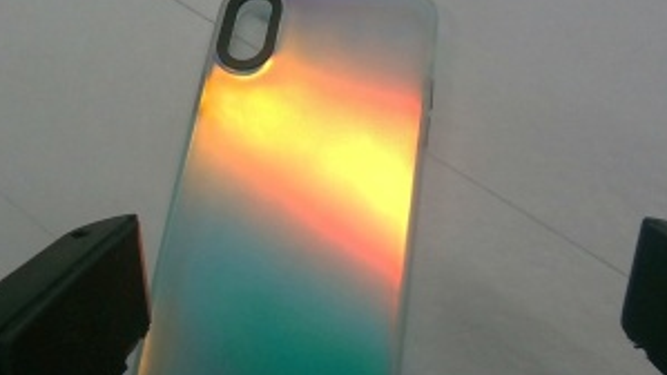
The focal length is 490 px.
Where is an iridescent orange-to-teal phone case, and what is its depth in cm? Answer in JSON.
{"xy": [297, 231], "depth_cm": 15.2}
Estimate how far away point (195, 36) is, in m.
0.174
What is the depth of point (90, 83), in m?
0.173
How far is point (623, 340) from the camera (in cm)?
13.7
